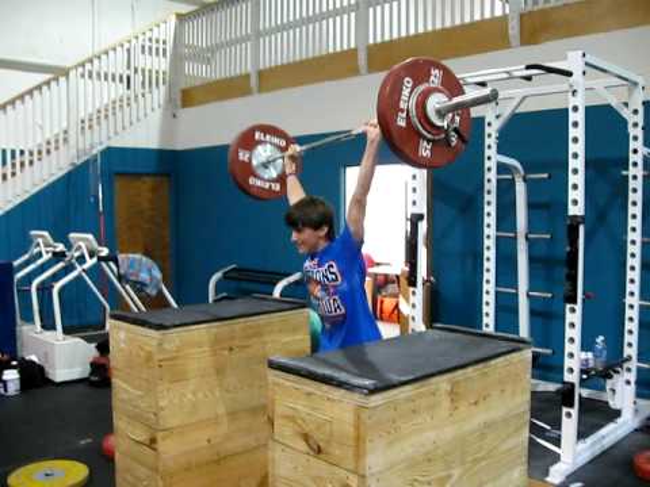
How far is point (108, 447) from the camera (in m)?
3.396
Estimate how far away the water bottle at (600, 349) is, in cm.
401.6
